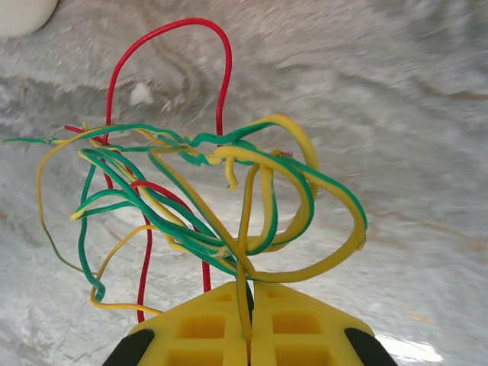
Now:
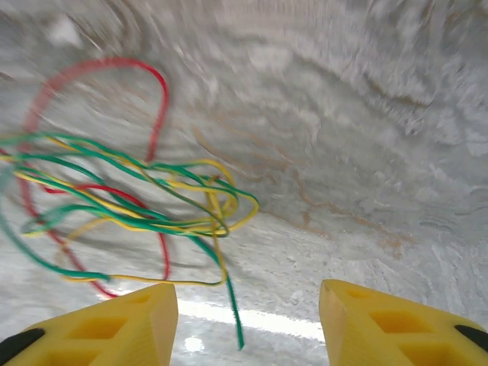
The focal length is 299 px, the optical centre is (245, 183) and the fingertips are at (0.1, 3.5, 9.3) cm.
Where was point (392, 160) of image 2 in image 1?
[459, 159]
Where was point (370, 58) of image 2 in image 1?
[419, 61]
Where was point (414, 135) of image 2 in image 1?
[483, 129]
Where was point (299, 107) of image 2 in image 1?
[350, 122]
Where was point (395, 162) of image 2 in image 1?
[463, 160]
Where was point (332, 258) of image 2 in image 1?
[407, 267]
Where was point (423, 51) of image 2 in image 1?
[477, 42]
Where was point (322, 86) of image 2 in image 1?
[370, 98]
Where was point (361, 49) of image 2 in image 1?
[407, 54]
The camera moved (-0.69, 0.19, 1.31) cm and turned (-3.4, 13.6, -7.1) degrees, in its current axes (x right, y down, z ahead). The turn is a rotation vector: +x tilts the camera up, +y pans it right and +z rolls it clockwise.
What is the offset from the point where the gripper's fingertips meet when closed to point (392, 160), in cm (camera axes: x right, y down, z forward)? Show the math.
In image 1: (459, 159)
Lens distortion: small
Without the rotation = (459, 159) rotated by (3.4, -13.6, 7.1) degrees = (369, 165)
Disparity in x = 369 − 392 = -23 px
Pixels from centre = 369 − 245 = 124 px
Depth = (focal length × move right − pixels from centre × move ahead) ÷ disparity = (299 × (-0.69) − 124 × 1.31) ÷ (-23) = (-206.31 − 162.44) ÷ (-23) = -368.75 ÷ (-23) = 16.0 cm
Right of the camera = (x − centre x) × depth ÷ focal length = (392 − 245) × 16.0 ÷ 299 = 7.9 cm
Down from the camera = (y − centre y) × depth ÷ focal length = (160 − 183) × 16.0 ÷ 299 = -1.2 cm
Offset = (right, down, depth) − fingertips = (7.9, -1.2, 16.0) − (0.1, 3.5, 9.3) = (7.8, -4.7, 6.7) cm
Between the fingers? no
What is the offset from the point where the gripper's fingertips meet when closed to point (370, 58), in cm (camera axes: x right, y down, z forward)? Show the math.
In image 1: (419, 61)
Lens distortion: small
Without the rotation = (419, 61) rotated by (3.4, -13.6, 7.1) degrees = (350, 71)
Disparity in x = 350 − 370 = -20 px
Pixels from centre = 350 − 245 = 105 px
Depth = (focal length × move right − pixels from centre × move ahead) ÷ disparity = (299 × (-0.69) − 105 × 1.31) ÷ (-20) = (-206.31 − 137.55) ÷ (-20) = -343.86 ÷ (-20) = 17.2 cm
Right of the camera ≈ 7.3 cm
Down from the camera ≈ -7.3 cm
Offset = (right, down, depth) − fingertips = (7.3, -7.3, 17.2) − (0.1, 3.5, 9.3) = (7.2, -10.8, 7.9) cm
Between the fingers? no
